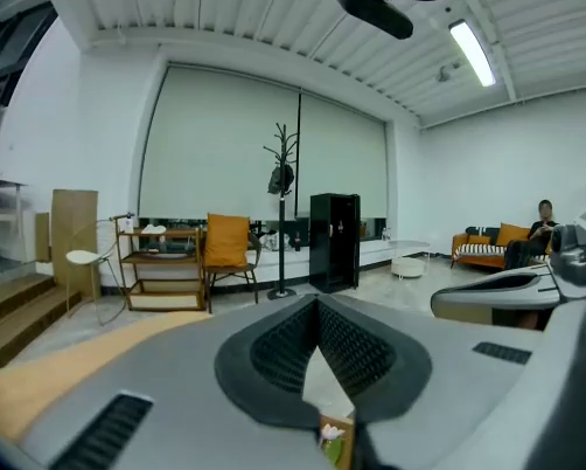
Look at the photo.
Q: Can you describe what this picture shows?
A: It's a wide-angle view past a grey and black gripper into a bright white room with large covered windows, a coat rack, a black cabinet, a wooden cart, chairs, and a person sitting on a sofa at the right.
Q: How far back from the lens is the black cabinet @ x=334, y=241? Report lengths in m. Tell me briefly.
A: The depth of the black cabinet @ x=334, y=241 is 1.86 m.
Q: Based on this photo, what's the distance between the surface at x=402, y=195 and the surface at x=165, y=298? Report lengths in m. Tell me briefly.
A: Taking depth into account, the surface at x=402, y=195 and the surface at x=165, y=298 are 3.38 m apart.
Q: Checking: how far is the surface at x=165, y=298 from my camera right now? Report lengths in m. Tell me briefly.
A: Looking through the camera, the surface at x=165, y=298 is about 1.30 m away.
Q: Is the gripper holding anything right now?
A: No, the gripper doesn't appear to be holding anything.
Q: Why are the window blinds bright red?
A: They aren't red; they're a pale, whitish colour.
